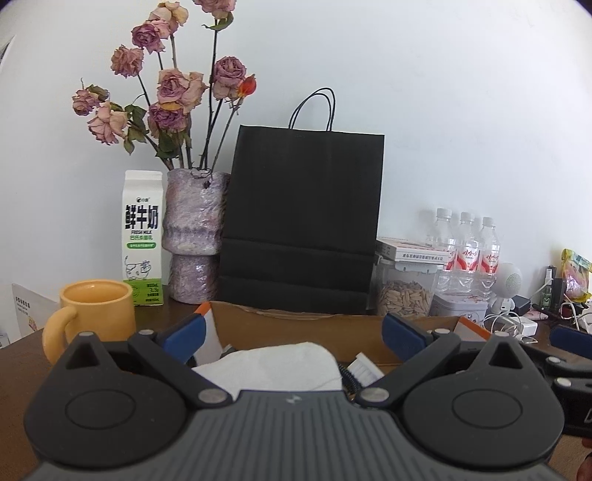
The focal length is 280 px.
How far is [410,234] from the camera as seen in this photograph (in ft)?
1.789

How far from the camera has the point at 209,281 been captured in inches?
19.18

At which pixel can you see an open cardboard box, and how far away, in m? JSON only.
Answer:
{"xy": [333, 327], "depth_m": 0.309}

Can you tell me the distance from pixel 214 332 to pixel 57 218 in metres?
0.705

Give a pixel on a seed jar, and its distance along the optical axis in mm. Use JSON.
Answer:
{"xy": [405, 289], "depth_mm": 441}

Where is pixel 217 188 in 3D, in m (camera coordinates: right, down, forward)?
(-0.133, -0.102, 0.459)

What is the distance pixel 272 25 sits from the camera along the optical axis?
511 millimetres

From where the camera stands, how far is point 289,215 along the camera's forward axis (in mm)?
448

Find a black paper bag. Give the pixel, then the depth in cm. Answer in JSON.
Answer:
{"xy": [303, 221], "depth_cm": 44.6}

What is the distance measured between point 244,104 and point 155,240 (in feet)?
1.112

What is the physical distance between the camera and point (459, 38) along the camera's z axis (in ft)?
1.579

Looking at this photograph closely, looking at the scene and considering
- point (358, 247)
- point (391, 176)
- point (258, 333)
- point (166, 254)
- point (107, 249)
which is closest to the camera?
point (258, 333)

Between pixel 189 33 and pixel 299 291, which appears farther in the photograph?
pixel 189 33

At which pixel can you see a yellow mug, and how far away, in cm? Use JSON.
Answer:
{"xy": [94, 315], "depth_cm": 22.3}

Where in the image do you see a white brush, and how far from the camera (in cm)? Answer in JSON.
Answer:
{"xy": [365, 370], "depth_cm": 18.0}

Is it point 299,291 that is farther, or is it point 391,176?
point 391,176

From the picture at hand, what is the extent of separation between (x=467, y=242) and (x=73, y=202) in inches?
39.15

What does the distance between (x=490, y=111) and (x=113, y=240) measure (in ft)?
3.287

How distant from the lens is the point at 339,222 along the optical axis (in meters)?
0.440

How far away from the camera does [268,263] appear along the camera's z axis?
45.6 centimetres

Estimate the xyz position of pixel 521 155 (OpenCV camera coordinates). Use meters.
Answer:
(0.588, -0.238, 0.506)

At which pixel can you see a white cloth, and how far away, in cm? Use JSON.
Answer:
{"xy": [273, 366], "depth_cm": 17.2}

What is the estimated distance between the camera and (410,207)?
0.540 meters
